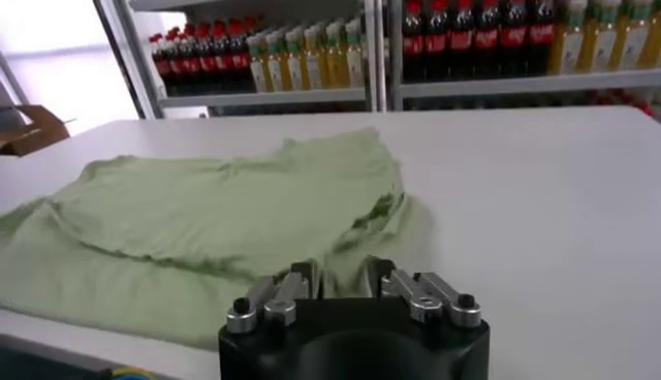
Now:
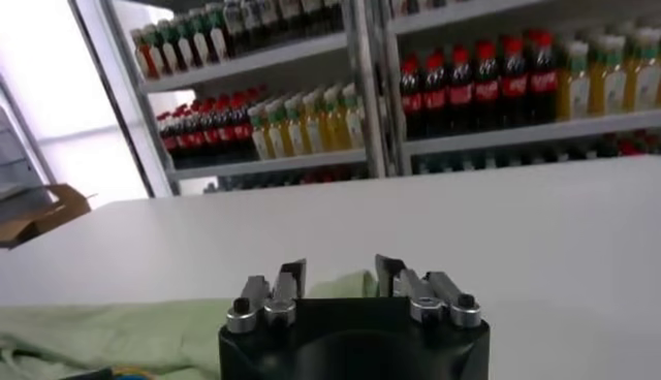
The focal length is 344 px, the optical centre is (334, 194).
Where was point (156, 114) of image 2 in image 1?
[145, 35]
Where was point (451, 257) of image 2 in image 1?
[448, 177]
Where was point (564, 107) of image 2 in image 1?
[556, 61]
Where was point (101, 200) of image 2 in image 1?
[81, 126]
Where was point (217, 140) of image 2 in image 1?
[213, 69]
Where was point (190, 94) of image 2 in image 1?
[181, 17]
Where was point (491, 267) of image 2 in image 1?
[480, 185]
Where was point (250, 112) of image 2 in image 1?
[249, 41]
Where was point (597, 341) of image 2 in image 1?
[556, 233]
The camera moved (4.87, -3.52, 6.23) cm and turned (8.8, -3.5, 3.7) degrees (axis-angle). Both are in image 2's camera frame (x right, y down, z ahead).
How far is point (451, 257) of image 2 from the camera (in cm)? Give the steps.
In image 1: (448, 177)
Lens distortion: small
With the camera's turn undone = (448, 177) rotated by (-8.8, 3.5, -3.7) degrees = (473, 222)
Shift in y = 222 - 257 = -35 px
Pixels from centre = 222 - 194 = 28 px
Depth = (focal length × move down - pixels from centre × move ahead) / shift = (344 × (-3.52) - 28 × 6.23) / (-35) = (-1210.88 - 174.44) / (-35) = -1385.32 / (-35) = 39.6 cm
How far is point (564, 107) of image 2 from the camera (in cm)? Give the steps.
In image 1: (556, 61)
Lens distortion: small
With the camera's turn undone = (556, 61) rotated by (-8.8, 3.5, -3.7) degrees = (567, 100)
Shift in y = 100 - 107 = -7 px, too small to triangulate
Estimated depth ≈ 92.4 cm
